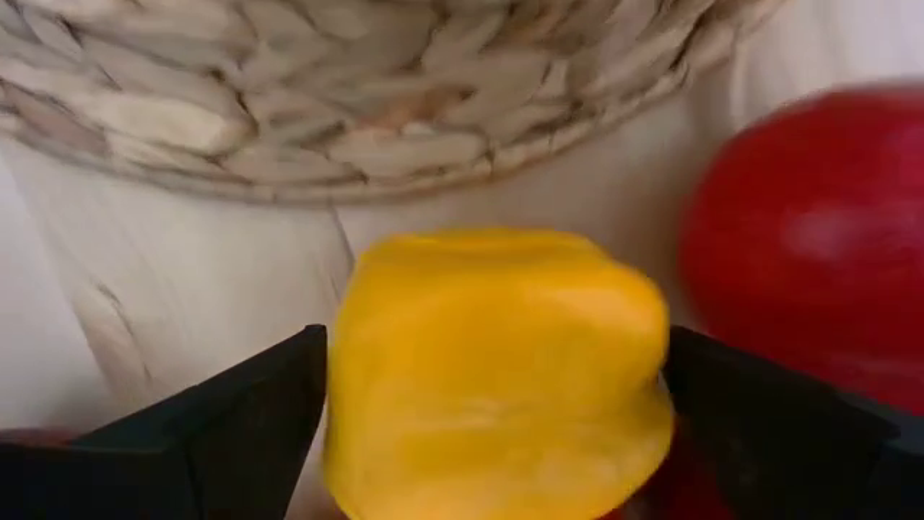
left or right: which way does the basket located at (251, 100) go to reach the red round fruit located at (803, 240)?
right

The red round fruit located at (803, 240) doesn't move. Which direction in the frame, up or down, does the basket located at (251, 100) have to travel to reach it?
down

